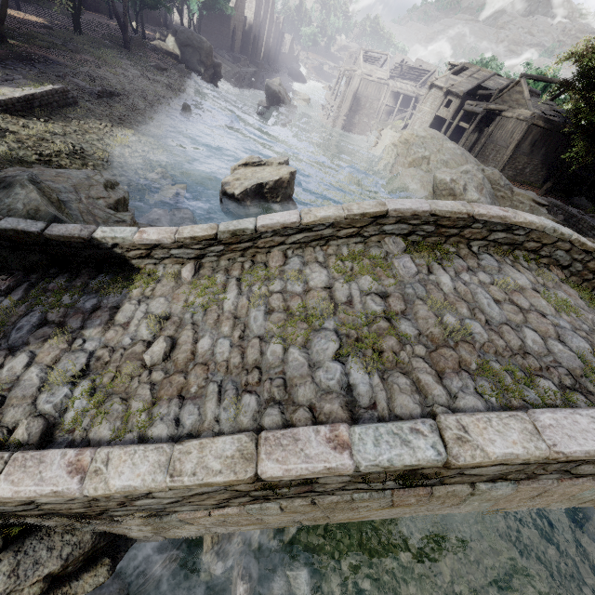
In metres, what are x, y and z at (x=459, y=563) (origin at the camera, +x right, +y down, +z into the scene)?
(3.07, 5.04, 5.63)

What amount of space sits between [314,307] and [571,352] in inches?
131

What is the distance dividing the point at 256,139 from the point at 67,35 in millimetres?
13909

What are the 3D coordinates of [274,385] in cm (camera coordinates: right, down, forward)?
(-27, 103, 348)

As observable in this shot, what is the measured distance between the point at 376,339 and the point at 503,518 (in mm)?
6089

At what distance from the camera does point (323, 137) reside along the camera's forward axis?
33969 mm

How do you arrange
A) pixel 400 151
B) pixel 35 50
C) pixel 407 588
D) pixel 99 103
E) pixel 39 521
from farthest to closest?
1. pixel 400 151
2. pixel 35 50
3. pixel 99 103
4. pixel 407 588
5. pixel 39 521

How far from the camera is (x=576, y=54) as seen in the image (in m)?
20.3

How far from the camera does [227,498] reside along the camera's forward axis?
9.18 ft

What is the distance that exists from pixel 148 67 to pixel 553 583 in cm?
3414

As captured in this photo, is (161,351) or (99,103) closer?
(161,351)

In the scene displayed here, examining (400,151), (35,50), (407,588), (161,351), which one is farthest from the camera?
(400,151)

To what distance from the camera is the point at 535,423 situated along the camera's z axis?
2.32 meters

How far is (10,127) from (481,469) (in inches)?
562

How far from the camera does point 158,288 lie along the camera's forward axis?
5051 millimetres

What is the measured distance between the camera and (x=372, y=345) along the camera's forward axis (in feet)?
12.3

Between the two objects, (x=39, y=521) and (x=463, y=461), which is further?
(x=39, y=521)

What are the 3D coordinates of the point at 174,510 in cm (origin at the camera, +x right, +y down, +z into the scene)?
(-126, 218, 304)

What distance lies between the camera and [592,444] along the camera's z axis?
218 centimetres

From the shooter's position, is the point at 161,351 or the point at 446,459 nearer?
the point at 446,459

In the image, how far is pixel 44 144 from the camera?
30.7 feet

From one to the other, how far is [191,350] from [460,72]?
176 feet

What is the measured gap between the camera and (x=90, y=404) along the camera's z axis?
140 inches
